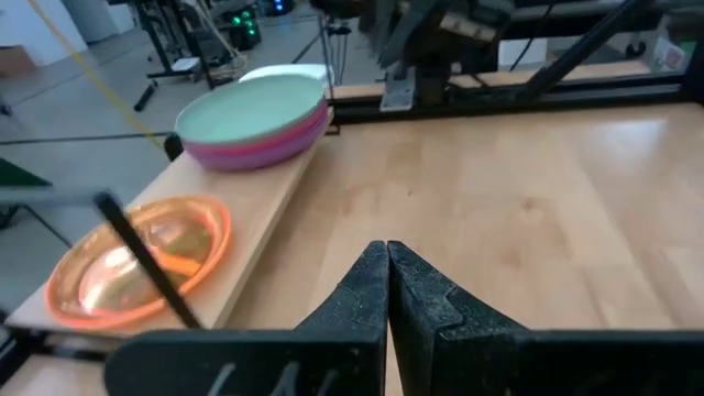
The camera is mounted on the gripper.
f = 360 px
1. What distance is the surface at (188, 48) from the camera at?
4377 millimetres, roughly.
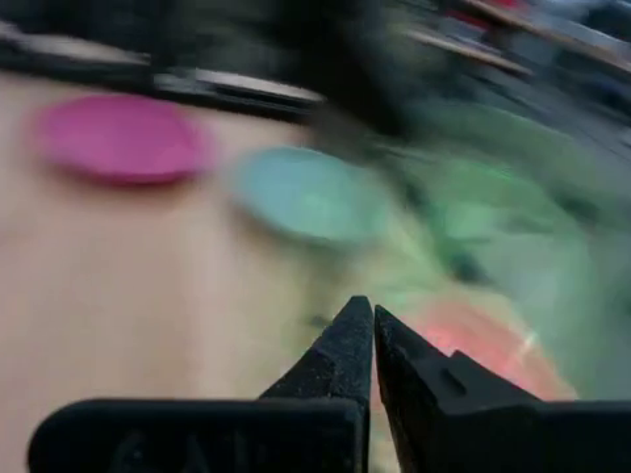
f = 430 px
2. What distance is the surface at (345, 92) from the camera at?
194 millimetres, roughly.
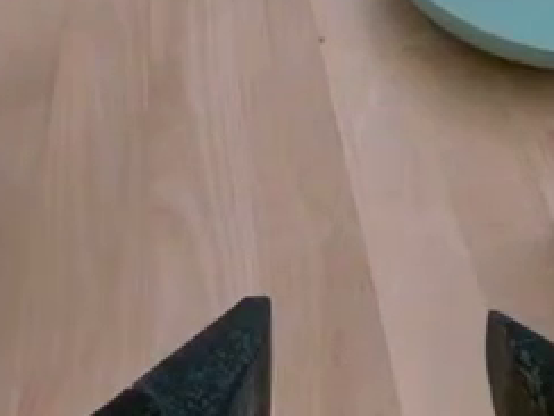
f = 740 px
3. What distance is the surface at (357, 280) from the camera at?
314 millimetres, roughly.
